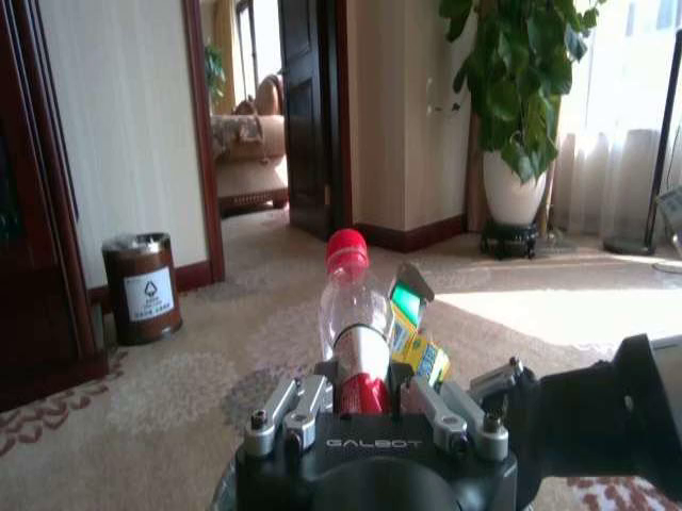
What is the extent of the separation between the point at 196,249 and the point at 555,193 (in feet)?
7.470

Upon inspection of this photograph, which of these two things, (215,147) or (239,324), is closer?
(239,324)

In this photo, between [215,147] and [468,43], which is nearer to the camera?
[468,43]

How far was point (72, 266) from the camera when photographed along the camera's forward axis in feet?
3.292

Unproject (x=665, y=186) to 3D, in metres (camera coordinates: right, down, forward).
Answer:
(1.740, -0.293, 1.867)

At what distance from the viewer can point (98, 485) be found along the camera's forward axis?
2.320 feet

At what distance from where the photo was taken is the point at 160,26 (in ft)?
4.879

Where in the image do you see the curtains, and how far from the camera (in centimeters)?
(628, 117), 199.6 centimeters

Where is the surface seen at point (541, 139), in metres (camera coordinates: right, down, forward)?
(0.946, -0.430, 1.658)

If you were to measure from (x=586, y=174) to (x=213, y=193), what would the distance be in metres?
2.244

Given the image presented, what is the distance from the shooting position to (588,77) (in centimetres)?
210.5

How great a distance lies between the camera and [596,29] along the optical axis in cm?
205.2

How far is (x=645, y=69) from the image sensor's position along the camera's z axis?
6.263ft

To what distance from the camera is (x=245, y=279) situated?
5.858 feet

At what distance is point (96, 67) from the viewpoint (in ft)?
4.527

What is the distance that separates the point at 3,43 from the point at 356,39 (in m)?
1.646

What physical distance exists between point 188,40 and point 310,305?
105.6cm

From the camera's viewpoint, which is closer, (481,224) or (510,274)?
(510,274)
